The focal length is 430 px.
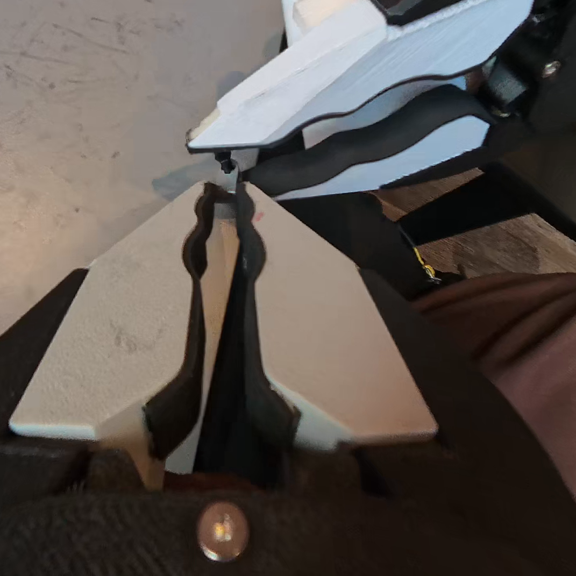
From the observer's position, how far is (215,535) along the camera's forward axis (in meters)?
0.06

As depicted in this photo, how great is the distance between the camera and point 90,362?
7.2 cm

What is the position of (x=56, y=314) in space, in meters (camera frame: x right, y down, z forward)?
(-0.045, 0.005, 0.079)

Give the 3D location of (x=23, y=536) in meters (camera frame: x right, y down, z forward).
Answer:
(-0.030, 0.028, 0.050)

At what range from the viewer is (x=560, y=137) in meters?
0.35

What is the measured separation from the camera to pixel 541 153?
0.33 m

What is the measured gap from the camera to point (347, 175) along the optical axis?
0.504 feet

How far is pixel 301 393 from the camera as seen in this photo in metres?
0.07

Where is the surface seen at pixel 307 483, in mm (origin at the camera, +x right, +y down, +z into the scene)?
(2, 25, 63)

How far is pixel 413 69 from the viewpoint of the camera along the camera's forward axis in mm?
121

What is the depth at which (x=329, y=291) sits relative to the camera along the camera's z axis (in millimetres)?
92

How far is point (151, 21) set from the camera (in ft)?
0.51
